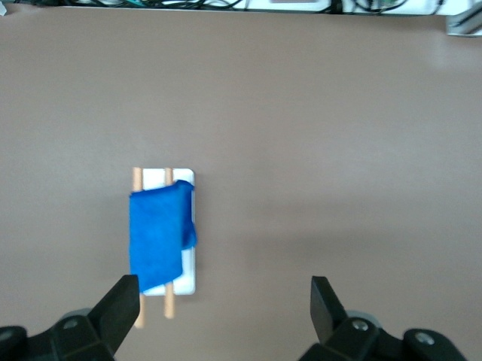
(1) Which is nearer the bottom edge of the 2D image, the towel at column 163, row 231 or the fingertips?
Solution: The fingertips
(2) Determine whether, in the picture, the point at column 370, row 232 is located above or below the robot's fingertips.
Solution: Above
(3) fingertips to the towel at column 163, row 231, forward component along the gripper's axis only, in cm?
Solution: Approx. 27.3 centimetres
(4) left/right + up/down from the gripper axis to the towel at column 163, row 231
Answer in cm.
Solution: Left 11.1 centimetres / down 3.4 centimetres
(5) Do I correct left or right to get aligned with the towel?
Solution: Left
